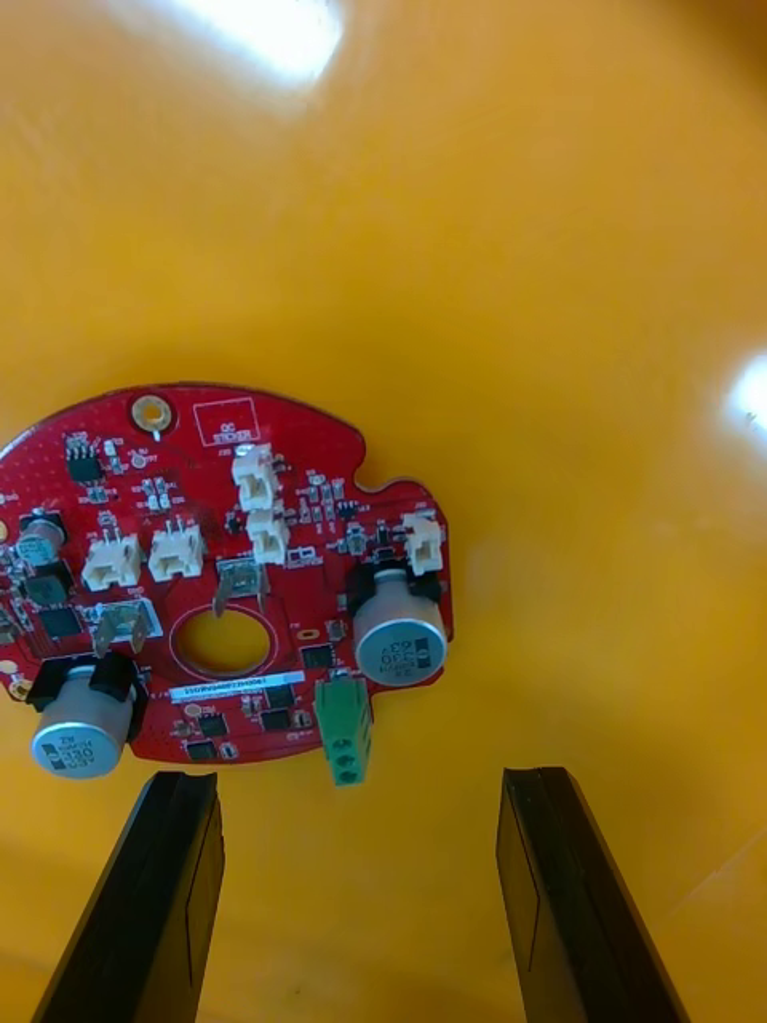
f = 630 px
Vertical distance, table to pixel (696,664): 0.0in
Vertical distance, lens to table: 4.5in
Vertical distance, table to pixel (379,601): 0.8in
